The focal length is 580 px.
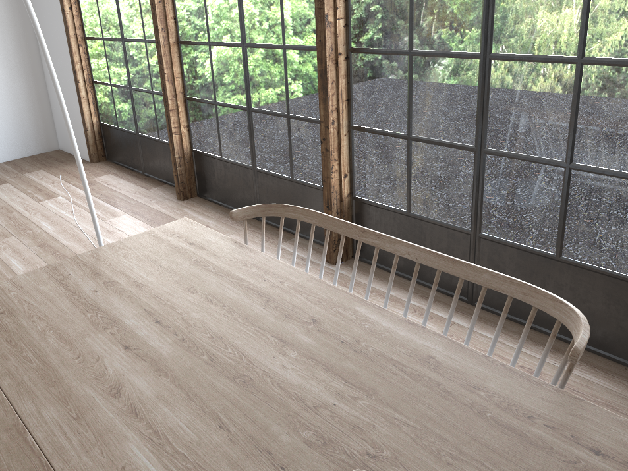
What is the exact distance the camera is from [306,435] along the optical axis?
49.5 inches

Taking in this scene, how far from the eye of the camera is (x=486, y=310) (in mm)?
3066

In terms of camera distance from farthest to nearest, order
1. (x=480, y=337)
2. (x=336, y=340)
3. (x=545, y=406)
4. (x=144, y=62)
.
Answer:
(x=144, y=62)
(x=480, y=337)
(x=336, y=340)
(x=545, y=406)

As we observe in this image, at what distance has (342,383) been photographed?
141cm

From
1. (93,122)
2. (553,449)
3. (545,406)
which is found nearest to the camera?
(553,449)

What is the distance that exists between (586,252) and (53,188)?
4.51 metres

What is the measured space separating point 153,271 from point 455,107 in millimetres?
1650

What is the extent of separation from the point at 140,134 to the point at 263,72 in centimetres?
202

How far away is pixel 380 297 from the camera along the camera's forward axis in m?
3.23

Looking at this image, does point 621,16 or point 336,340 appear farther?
point 621,16

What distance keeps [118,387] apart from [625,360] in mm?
2173

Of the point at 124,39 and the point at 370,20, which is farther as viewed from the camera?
the point at 124,39

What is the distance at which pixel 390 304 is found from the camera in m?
3.16

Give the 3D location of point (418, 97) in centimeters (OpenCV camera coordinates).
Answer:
(52, -69, 294)

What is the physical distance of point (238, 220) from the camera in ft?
7.60

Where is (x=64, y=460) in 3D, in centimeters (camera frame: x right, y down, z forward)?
(-52, 47, 121)

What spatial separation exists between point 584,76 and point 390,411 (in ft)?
5.57

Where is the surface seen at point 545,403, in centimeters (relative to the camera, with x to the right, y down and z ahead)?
(50, 36, 133)

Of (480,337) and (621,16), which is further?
(480,337)

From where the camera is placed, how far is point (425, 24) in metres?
2.77

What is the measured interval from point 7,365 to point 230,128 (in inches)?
115

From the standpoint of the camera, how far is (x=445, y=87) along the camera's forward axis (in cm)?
281

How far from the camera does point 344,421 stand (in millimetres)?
1291
